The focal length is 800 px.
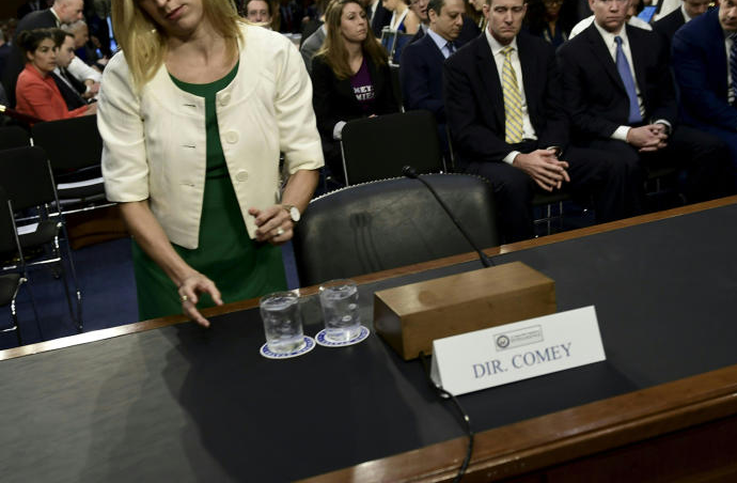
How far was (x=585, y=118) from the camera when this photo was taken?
376 cm

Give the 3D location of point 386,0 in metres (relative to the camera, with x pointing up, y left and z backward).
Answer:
(2.15, -0.16, -7.21)

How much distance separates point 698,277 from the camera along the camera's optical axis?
1544 mm

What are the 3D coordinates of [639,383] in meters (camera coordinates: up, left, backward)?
(-0.21, -0.40, -1.19)

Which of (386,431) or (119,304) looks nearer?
(386,431)

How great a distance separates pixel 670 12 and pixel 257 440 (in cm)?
462

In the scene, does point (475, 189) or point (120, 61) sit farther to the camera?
point (475, 189)

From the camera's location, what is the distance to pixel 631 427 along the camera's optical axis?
109 centimetres

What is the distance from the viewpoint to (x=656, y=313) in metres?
1.42

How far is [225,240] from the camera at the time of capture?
6.02 feet

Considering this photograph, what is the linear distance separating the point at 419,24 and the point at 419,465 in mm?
5915

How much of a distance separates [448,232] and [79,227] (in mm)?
3860

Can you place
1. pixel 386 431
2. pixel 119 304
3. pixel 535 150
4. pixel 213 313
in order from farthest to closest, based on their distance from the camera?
pixel 119 304 > pixel 535 150 > pixel 213 313 > pixel 386 431

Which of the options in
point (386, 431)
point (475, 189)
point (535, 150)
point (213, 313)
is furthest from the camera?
point (535, 150)

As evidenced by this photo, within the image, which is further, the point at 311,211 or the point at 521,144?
the point at 521,144

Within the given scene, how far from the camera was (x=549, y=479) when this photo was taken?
109 cm

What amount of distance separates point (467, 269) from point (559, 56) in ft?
7.96

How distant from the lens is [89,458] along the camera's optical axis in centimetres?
115

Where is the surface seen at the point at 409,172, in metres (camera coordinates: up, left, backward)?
(0.14, -0.08, -1.64)

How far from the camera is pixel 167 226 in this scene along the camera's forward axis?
5.92 ft

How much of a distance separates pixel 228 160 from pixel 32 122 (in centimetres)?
400

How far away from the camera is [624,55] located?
3805mm

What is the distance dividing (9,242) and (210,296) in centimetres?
205
